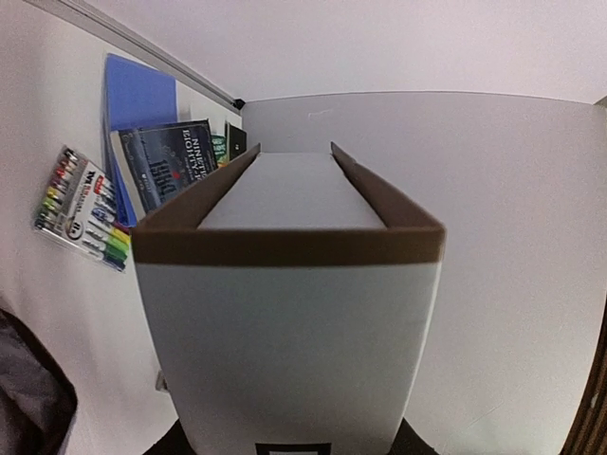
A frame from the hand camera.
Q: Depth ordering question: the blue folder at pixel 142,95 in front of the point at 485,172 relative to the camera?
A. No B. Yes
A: B
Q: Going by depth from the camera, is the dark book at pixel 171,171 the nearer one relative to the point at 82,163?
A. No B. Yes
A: A
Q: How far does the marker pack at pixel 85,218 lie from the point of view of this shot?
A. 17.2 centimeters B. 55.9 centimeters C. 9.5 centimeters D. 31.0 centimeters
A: D
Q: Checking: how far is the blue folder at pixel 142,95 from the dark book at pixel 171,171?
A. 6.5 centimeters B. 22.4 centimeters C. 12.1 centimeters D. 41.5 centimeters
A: C
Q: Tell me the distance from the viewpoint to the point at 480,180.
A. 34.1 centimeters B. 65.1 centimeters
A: B
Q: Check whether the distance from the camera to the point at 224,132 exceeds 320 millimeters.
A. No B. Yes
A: B
